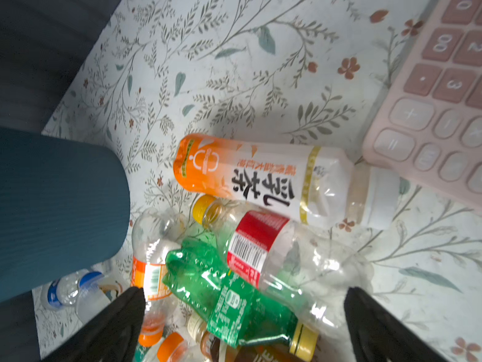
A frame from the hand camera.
1. If something were placed exactly halfway between the pink calculator at pixel (478, 95) and the green bottle at pixel (232, 297), would it appear to the right of the pink calculator at pixel (478, 95)?
no
2. To stop the green bottle at pixel (232, 297) from being pushed sideways into the pink calculator at pixel (478, 95), which side of the green bottle at pixel (232, 297) should a stopper go on, right or left, as the camera sees it?
right
